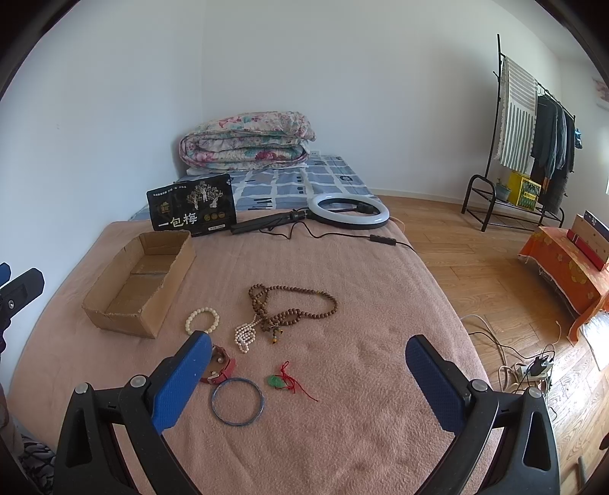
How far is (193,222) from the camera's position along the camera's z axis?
56.3 cm

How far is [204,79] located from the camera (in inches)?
46.19

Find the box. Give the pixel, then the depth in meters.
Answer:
(141, 282), 0.417 meters

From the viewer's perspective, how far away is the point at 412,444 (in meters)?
0.20

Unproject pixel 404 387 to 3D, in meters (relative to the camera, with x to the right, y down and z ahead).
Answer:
(0.134, 0.167, 0.269)

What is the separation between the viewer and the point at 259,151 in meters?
1.14

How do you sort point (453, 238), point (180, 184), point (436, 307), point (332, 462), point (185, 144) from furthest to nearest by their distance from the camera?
1. point (453, 238)
2. point (185, 144)
3. point (180, 184)
4. point (436, 307)
5. point (332, 462)

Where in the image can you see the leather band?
[221,371]

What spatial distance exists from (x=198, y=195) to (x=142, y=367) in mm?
429

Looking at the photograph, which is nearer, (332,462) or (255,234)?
(332,462)

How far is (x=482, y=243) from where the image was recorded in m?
1.26

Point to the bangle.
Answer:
[237, 401]

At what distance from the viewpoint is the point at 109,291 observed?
0.36 metres

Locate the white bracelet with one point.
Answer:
(203, 321)

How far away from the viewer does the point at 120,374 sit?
25.1 cm

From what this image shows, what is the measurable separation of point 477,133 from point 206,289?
2348mm

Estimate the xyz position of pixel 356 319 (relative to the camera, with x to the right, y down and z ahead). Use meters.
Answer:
(0.081, 0.090, 0.373)

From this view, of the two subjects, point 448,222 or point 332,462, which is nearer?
point 332,462

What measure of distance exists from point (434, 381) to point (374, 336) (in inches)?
11.20

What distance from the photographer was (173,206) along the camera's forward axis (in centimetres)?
52.7

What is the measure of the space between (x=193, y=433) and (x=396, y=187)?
2.01 m
